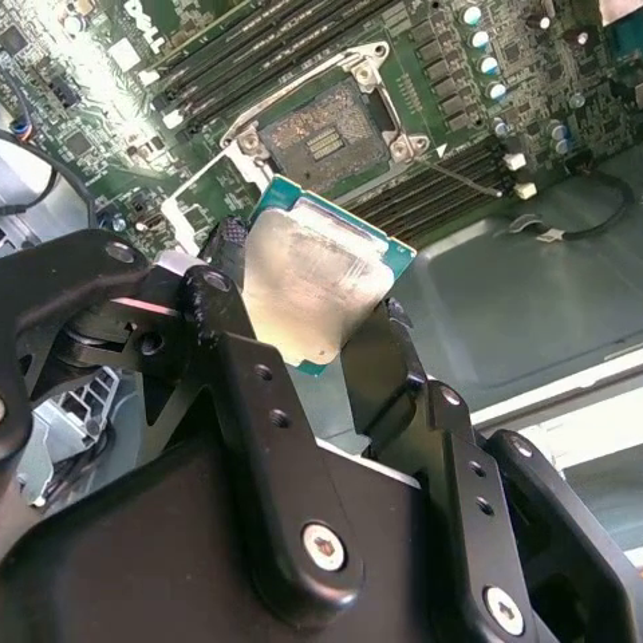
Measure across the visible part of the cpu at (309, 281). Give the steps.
Actual size ≈ 3.8 cm
Edge pixels: (244, 244), (365, 314)
Apparent size = sqrt((365 - 244)^2 + (314 - 244)^2) = 140 px
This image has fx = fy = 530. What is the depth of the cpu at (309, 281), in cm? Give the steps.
Distance from the camera = focal length * actual size / apparent size = 530 * 3.8 / 140 = 14.4 cm
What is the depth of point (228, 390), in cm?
8.1
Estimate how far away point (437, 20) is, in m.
0.264
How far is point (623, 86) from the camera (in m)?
0.272
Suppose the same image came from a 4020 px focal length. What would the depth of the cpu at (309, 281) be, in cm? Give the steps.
Distance from the camera = focal length * actual size / apparent size = 4020 * 3.8 / 140 = 109.1 cm
